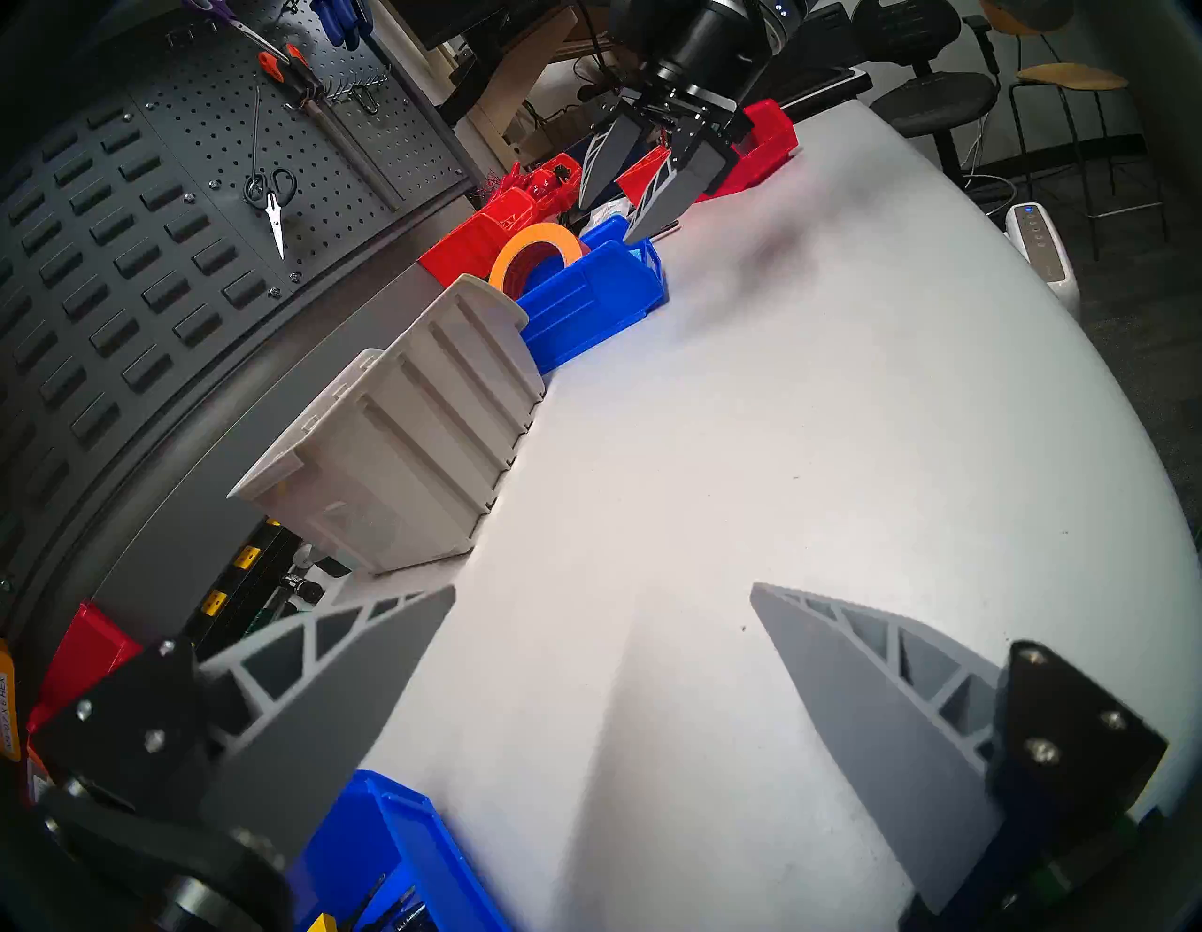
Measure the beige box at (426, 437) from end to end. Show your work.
True size ~ 23.4 cm
Edge pixels: (323, 547), (522, 336)
Size in pixels = sqrt((522 - 323)**2 + (547 - 336)**2) = 290 px
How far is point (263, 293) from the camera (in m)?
0.48
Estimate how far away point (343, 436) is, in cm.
24.2
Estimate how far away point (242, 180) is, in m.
0.46
